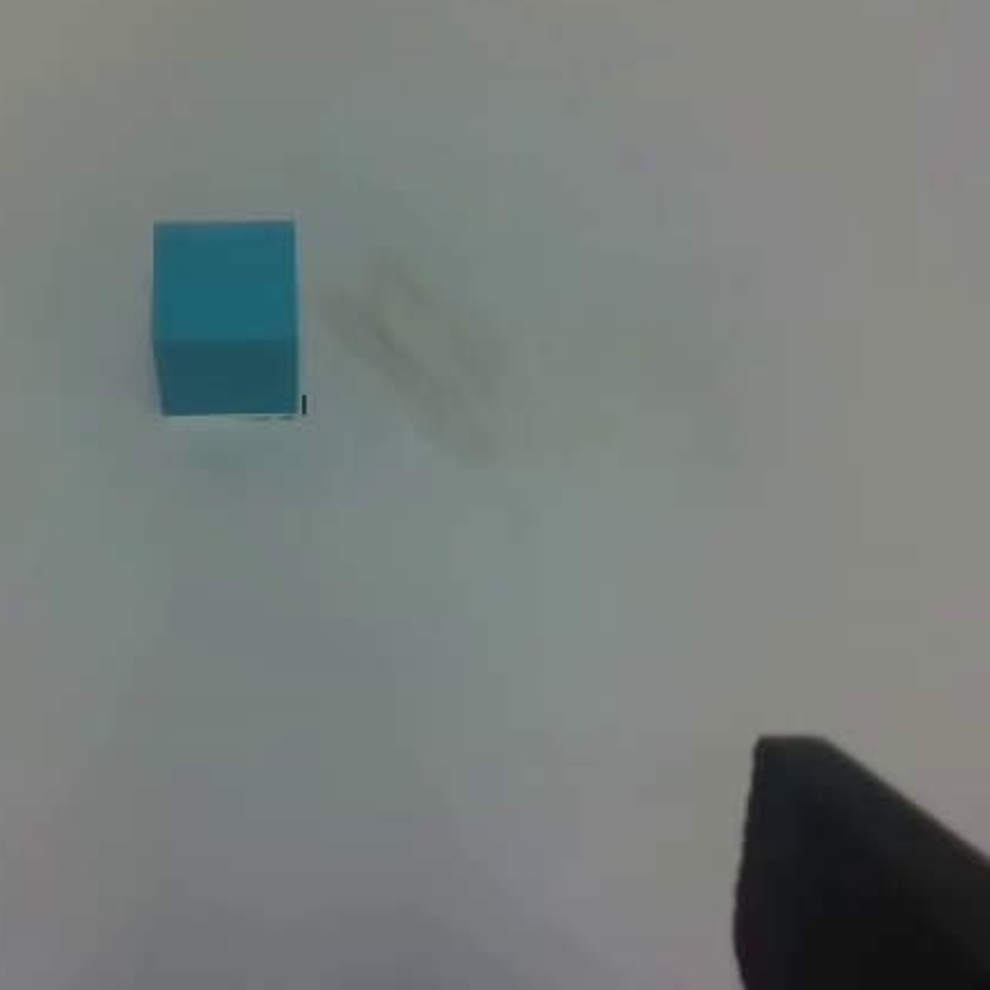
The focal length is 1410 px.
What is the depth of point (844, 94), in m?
0.474
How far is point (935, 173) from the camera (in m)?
0.455
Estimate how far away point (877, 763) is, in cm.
35.2
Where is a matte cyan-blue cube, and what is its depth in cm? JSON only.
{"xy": [224, 314], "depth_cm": 37.3}
